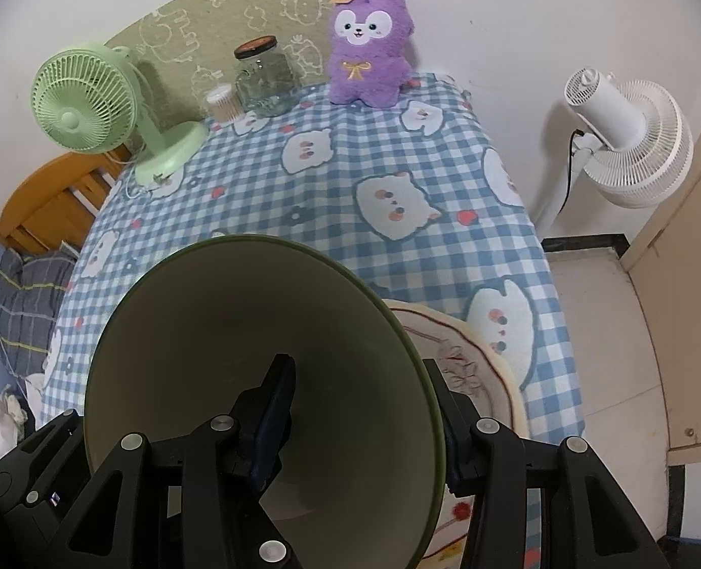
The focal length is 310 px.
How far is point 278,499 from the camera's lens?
0.366 feet

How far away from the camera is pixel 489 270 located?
273 millimetres

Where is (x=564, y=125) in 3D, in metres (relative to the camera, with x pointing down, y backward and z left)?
(-0.386, -0.551, -0.515)

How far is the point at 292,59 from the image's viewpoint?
0.46 meters

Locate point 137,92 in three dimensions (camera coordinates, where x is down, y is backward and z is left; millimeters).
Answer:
(-279, -309, 311)

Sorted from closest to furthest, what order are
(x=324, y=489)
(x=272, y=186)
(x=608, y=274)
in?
(x=324, y=489) < (x=272, y=186) < (x=608, y=274)

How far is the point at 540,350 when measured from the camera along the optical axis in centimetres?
22.8

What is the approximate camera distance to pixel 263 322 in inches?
4.38

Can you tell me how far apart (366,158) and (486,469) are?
14.87 inches

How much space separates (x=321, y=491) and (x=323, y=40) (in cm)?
60.9

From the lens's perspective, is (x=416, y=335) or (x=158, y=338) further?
(x=416, y=335)

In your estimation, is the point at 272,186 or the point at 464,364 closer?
the point at 464,364

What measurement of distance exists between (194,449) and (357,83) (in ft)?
1.60

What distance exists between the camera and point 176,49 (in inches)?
15.39

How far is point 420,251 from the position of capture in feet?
0.97

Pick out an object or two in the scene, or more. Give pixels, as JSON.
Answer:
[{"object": "white floor fan", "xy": [630, 140]}]

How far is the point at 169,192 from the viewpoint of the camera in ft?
1.41

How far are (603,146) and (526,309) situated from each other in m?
0.46
